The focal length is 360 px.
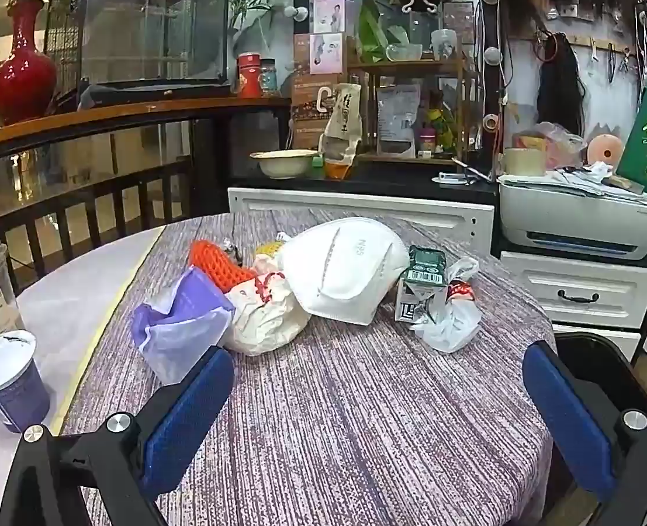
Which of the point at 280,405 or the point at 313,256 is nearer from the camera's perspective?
the point at 280,405

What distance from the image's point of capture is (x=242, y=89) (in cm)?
112.2

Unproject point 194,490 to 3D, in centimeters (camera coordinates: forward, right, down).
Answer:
(18.7, -8.8, 14.4)

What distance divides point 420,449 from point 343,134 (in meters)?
0.844

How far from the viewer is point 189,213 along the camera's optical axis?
1.690 m

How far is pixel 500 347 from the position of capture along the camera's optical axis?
0.300 m

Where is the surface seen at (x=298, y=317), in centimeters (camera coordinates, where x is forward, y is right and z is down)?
(33.9, -2.4, 5.2)

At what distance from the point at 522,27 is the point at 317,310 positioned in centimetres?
109.6

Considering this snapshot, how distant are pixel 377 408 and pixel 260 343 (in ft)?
0.364

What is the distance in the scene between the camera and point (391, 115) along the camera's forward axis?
0.991 m

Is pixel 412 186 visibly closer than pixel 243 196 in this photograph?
Yes

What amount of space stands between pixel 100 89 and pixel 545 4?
1.293 m

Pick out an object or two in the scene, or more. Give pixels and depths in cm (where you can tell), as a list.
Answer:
- table (355,437): 22.9 cm
- purple wrapper (176,326): 25.1 cm
- white mask (346,270): 33.1 cm
- orange net (217,265)
- green carton (422,282): 31.7 cm
- crumpled white bag (451,320): 31.3 cm

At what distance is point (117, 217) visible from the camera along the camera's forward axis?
4.419ft

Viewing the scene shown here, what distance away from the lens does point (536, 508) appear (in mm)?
180

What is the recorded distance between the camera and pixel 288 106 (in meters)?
1.247

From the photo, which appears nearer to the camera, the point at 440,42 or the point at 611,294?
the point at 611,294

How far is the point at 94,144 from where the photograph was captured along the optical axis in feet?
3.930
